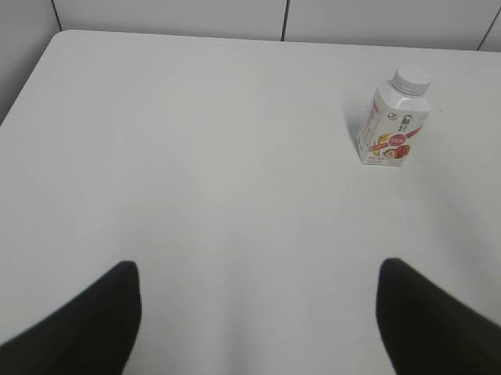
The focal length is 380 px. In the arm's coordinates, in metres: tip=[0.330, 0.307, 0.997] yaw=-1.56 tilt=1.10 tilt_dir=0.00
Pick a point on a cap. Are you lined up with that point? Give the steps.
Cap: at (411, 78)
Going straight down, the gripper lands: below the picture
Error right in the picture ~ 0.178 m
Error up in the picture ~ 0.317 m
Picture right, in the arm's axes = (cos(yaw), sin(yaw)) = (cos(-1.56), sin(-1.56)) = (0.011, -1.000)
Picture up, in the arm's axes = (-sin(yaw), cos(yaw)) = (1.000, 0.011)
Move = error right * picture right + error up * picture up = 0.178 * (0.011, -1.000) + 0.317 * (1.000, 0.011) = (0.319, -0.175) m
Goal = tip + move = (0.330, 0.307) + (0.319, -0.175) = (0.649, 0.132) m
Length of the move = sqrt(0.319**2 + (-0.175)**2) = 0.364 m
Lined up (within 0.02 m)? 0.364 >= 0.02, so no
